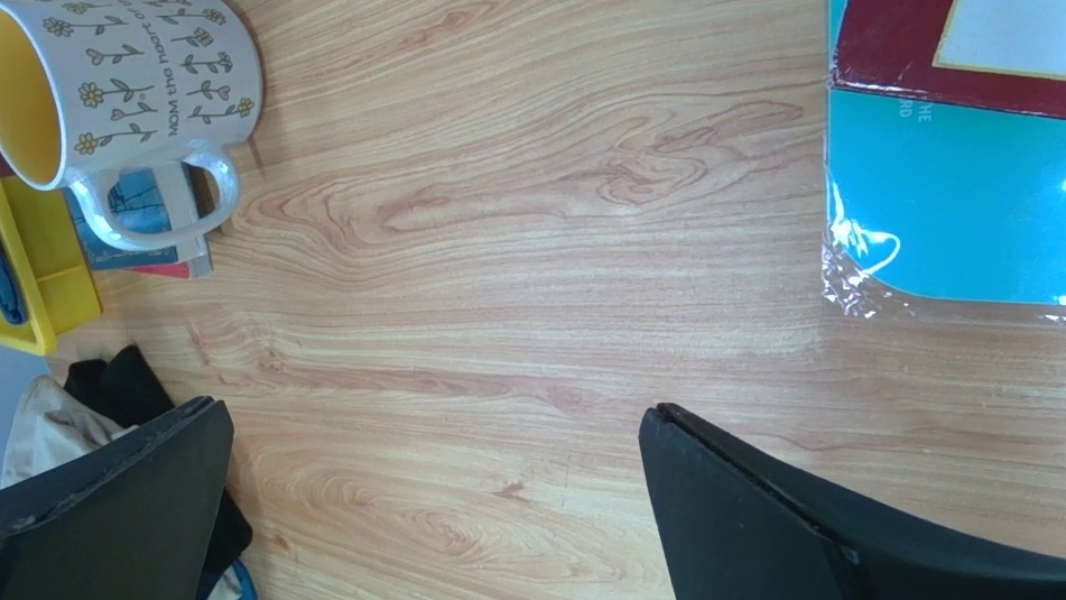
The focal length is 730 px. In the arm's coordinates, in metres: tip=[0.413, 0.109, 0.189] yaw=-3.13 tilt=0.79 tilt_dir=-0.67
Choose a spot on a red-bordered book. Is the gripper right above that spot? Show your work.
Red-bordered book: at (999, 11)
Going straight down, the gripper lands at: (718, 219)
Offset right in the picture ≈ 0.071 m
Offset up in the picture ≈ 0.073 m
Picture right, in the arm's axes = (cos(yaw), sin(yaw)) = (cos(-3.13), sin(-3.13)) = (-1.000, -0.012)
Picture up, in the arm's axes = (-sin(yaw), cos(yaw)) = (0.012, -1.000)
Move = offset right · picture right + offset up · picture up = 0.071 · (-1.000, -0.012) + 0.073 · (0.012, -1.000) = (-0.070, -0.074) m
Goal = tip + move = (0.413, 0.109) + (-0.070, -0.074) = (0.343, 0.035) m
Length of the move = √((-0.070)² + (-0.074)²) = 0.102 m
Lined up (within 0.02 m)? 0.102 ≥ 0.02, so no
